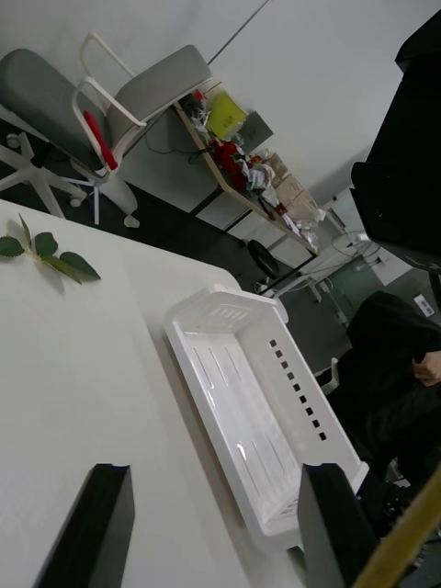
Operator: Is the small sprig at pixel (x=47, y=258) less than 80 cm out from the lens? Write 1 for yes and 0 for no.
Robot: 1
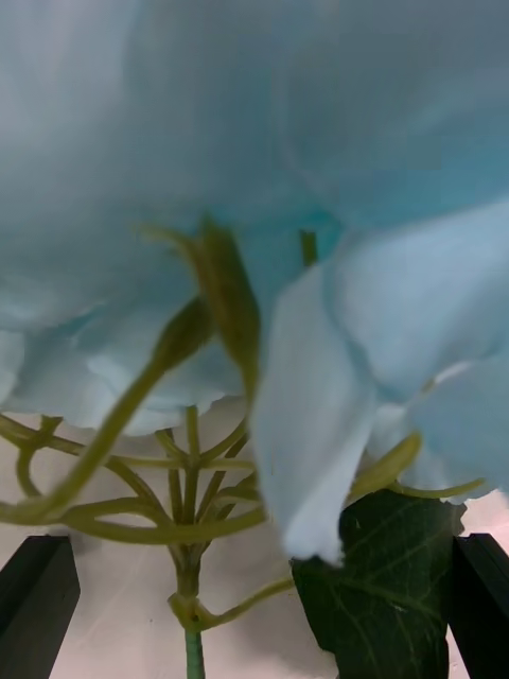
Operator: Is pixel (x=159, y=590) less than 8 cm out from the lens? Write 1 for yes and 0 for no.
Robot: 0
